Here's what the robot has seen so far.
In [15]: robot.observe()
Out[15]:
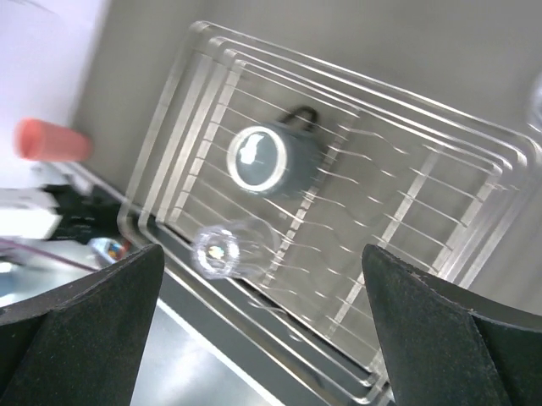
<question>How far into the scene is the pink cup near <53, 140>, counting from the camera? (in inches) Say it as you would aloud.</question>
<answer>twenty-four inches</answer>
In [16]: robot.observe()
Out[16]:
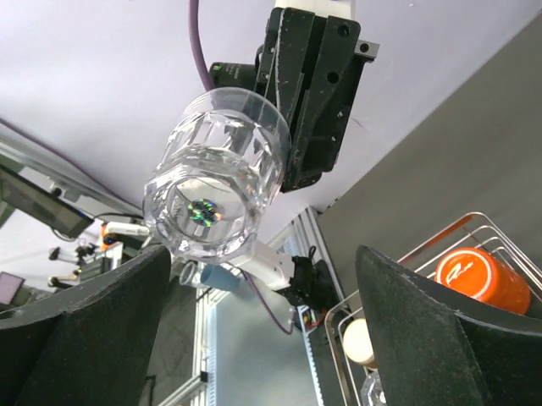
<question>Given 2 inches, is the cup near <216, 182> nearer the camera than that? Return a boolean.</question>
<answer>false</answer>
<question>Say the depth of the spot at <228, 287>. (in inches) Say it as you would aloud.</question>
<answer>forty-two inches</answer>
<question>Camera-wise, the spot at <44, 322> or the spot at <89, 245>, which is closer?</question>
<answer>the spot at <44, 322></answer>
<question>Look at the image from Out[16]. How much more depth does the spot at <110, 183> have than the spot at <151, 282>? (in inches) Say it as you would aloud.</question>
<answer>twenty-nine inches</answer>
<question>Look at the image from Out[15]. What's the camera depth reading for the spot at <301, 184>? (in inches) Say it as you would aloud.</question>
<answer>fifteen inches</answer>
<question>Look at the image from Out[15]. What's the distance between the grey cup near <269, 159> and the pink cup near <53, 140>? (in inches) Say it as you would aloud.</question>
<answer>nineteen inches</answer>
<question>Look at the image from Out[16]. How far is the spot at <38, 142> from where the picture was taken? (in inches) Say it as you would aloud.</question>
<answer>thirty-one inches</answer>
